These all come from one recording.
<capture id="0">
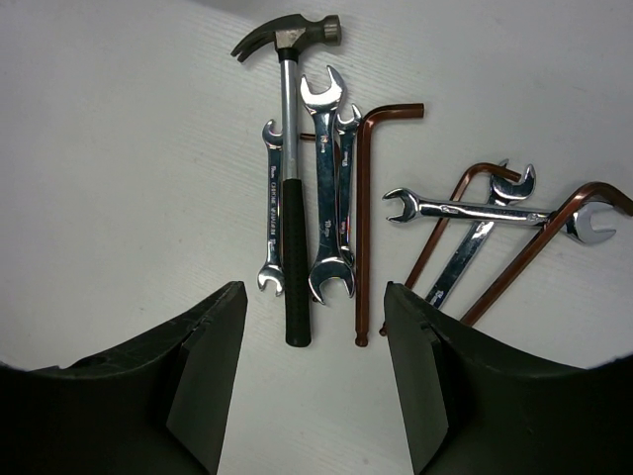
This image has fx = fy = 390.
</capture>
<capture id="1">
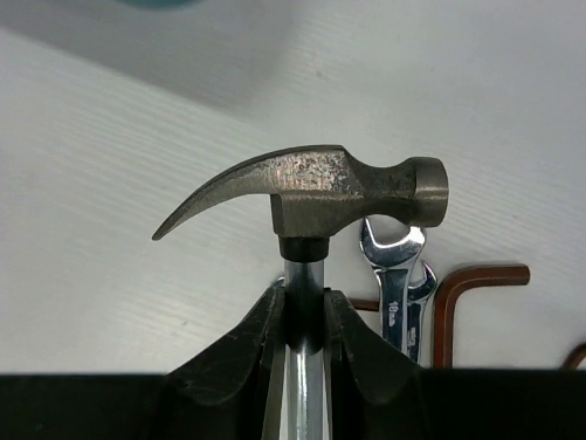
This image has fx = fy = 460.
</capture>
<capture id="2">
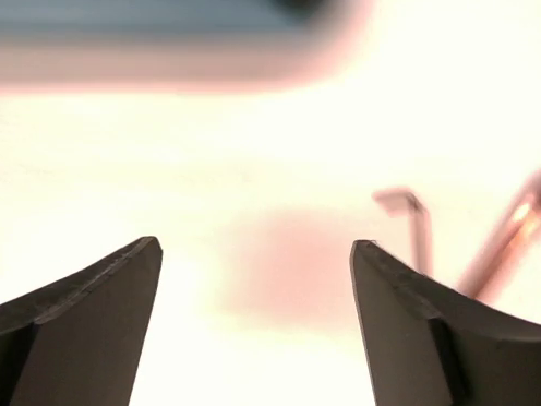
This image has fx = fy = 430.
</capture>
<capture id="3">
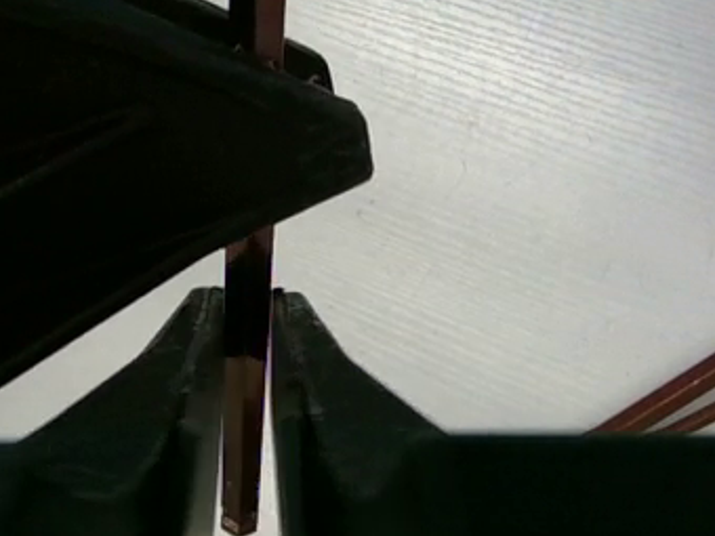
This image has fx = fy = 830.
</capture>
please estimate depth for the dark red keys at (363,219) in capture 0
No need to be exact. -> Roughly 28 cm
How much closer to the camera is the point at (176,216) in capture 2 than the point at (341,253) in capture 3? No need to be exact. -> 9 cm
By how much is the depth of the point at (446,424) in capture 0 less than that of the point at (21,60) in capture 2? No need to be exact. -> 16 cm
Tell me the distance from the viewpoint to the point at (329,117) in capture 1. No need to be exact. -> Roughly 23 cm
